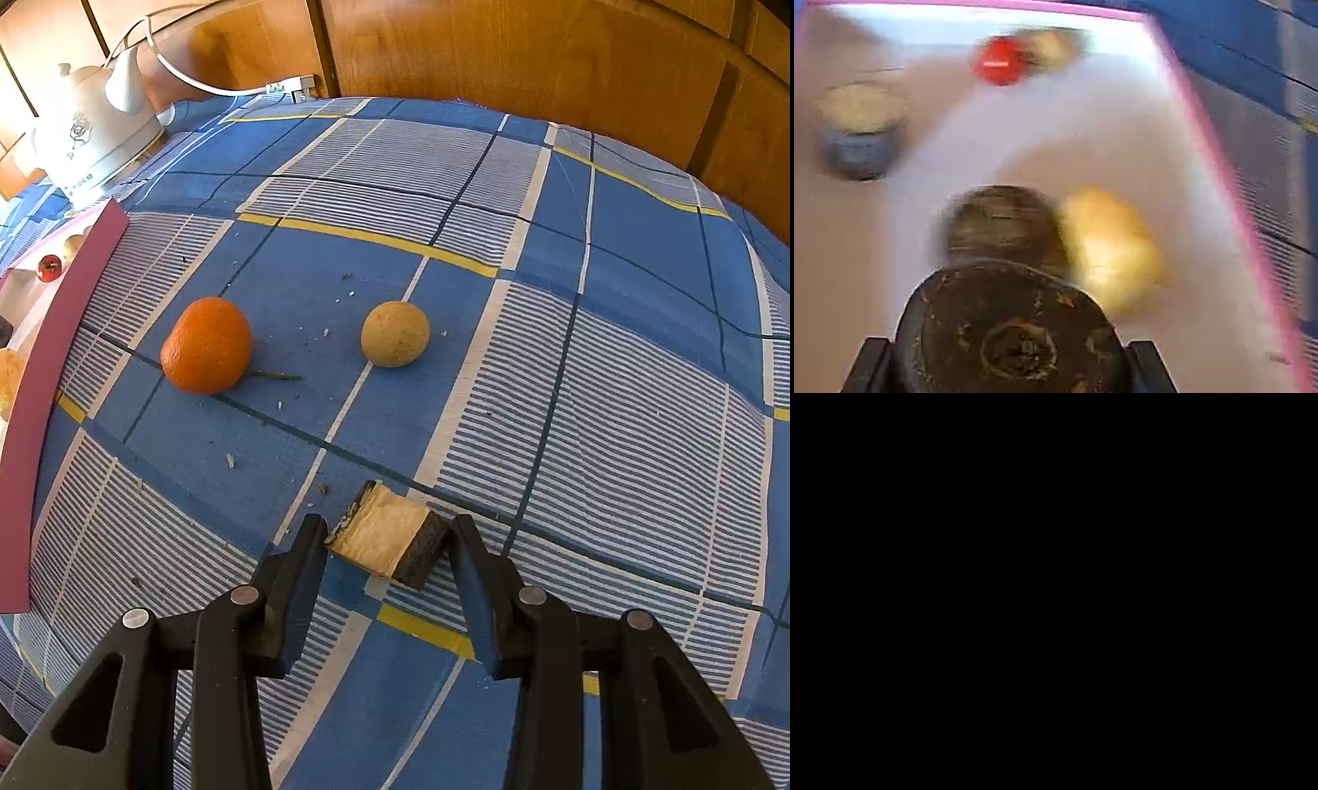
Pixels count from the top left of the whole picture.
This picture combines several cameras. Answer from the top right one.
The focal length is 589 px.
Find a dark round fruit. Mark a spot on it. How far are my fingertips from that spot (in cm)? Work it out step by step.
Where the fingertips would meet: at (1004, 352), depth ≈ 13.1 cm
Dark round fruit: at (998, 217), depth ≈ 20.8 cm
Ahead = object depth − fingertip depth = 20.8 − 13.1 = 7.7 cm
Right of the fingertips ≈ -0.3 cm
Down from the fingertips ≈ -2.9 cm
Total distance = √(ahead² + right² + down²) = √(7.7² + (-0.3)² + (-2.9)²) = 8.2 cm
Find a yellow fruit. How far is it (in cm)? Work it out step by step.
Position in the image: (1112, 246)
Opposite edges: (1079, 192), (1139, 303)
Size in pixels = √((1139 − 1079)² + (303 − 192)²) = 126 px
Physical size ≈ 4.6 cm
Distance = focal length × physical size / size in pixels = 589 × 4.6 / 126 = 21.5 cm
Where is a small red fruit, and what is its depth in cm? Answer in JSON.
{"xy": [999, 61], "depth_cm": 28.0}
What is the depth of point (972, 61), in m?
0.304
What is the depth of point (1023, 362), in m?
0.100
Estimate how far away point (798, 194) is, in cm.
23.0
